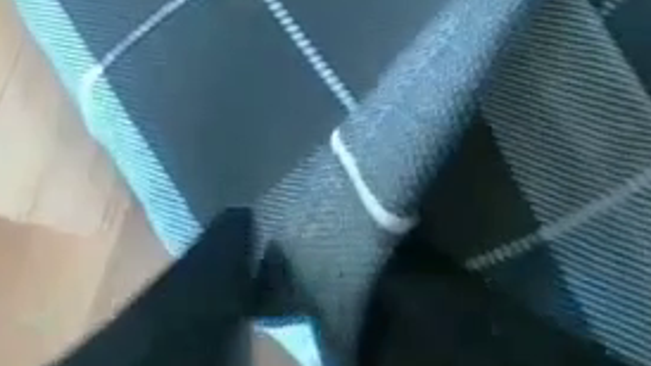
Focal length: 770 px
- Checking: how far is the towel at column 364, row 198 from the surface at column 279, row 139 in cm?
- 2.9 cm
- From the camera, how far is the towel at column 364, row 198 in cm?
- 9.1 cm
- From the camera, how far is the surface at column 279, row 139 in cm?
- 11.7 cm
- depth from camera for the surface at column 433, row 345
(in cm)
- 7.1 cm
- Work out whether the surface at column 34, row 255 or the surface at column 512, row 205 is the more distant one.
- the surface at column 34, row 255
- Need to know how much deeper the surface at column 34, row 10 is than the surface at column 507, row 248. (in cm)
- 2.7 cm
- Judging from the image, how far is the surface at column 34, row 10 from the surface at column 512, row 205 in cm?
- 8.9 cm
